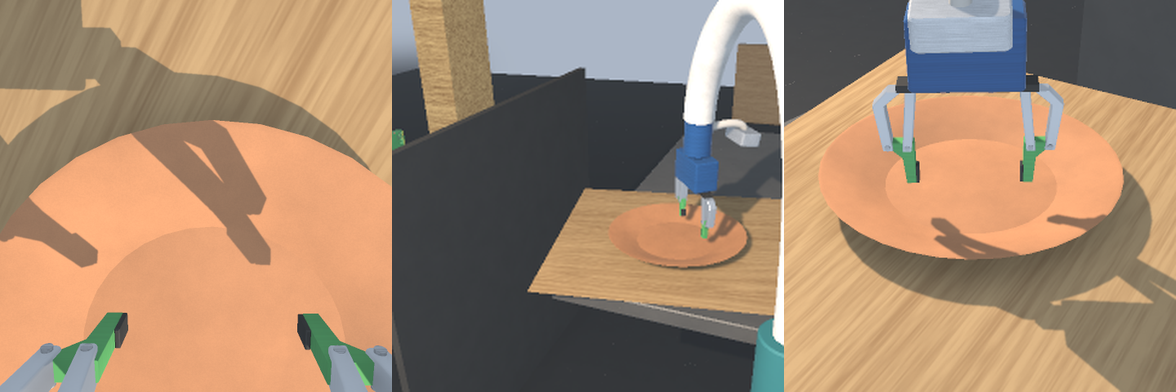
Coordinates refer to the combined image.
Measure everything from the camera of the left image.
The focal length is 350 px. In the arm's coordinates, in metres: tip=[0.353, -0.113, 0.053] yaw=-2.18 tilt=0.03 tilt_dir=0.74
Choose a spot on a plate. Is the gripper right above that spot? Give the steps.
Plate: at (217, 266)
Where the gripper would land: (213, 299)
Error right in the picture ≈ 0.002 m
Error up in the picture ≈ 0.018 m
Picture right, in the arm's axes = (cos(yaw), sin(yaw)) = (cos(-2.18), sin(-2.18)) = (-0.572, -0.820)
Picture up, in the arm's axes = (-sin(yaw), cos(yaw)) = (0.820, -0.572)
Move = error right × picture right + error up × picture up = 0.002 × (-0.572, -0.820) + 0.018 × (0.820, -0.572) = (0.014, -0.012) m
Target = tip + move = (0.353, -0.113) + (0.014, -0.012) = (0.367, -0.125) m
Length of the move = √(0.014² + (-0.012)²) = 0.018 m
Lined up (within 0.02 m)? 0.018 < 0.02, so yes
